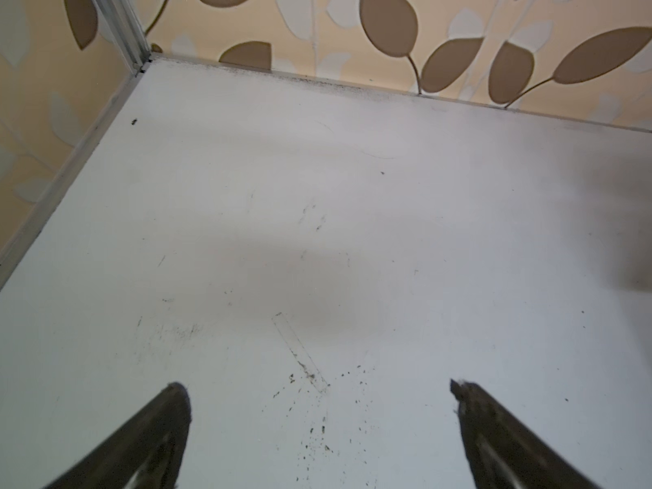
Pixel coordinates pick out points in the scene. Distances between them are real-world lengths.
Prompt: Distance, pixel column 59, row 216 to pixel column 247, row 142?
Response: 0.24 metres

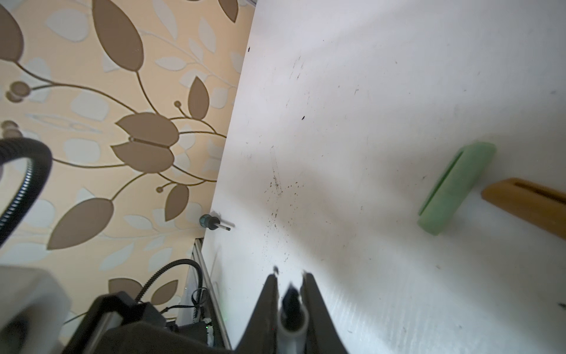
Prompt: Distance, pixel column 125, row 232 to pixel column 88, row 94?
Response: 0.33 metres

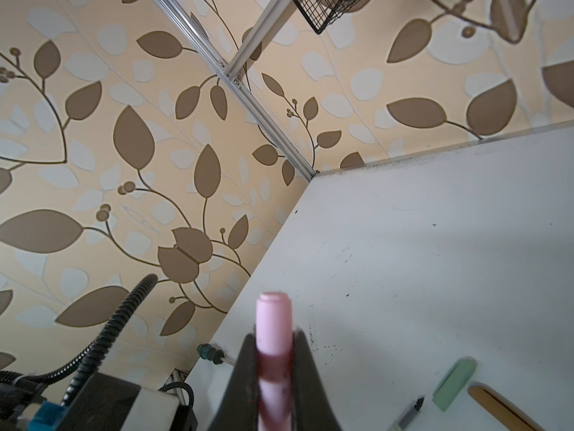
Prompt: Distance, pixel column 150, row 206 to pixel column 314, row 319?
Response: 0.51 metres

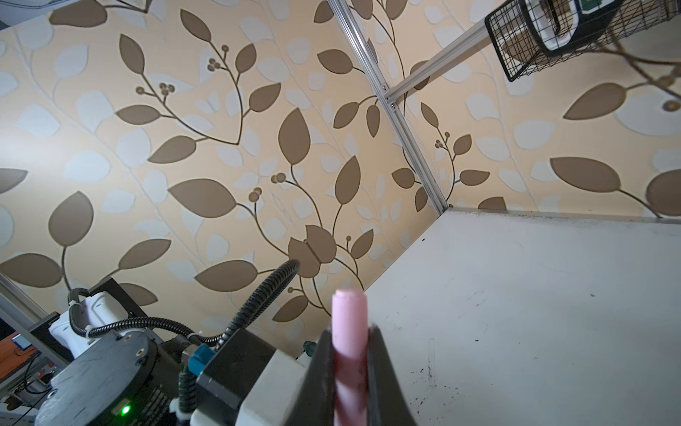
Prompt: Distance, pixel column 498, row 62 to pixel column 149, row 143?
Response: 0.82 metres

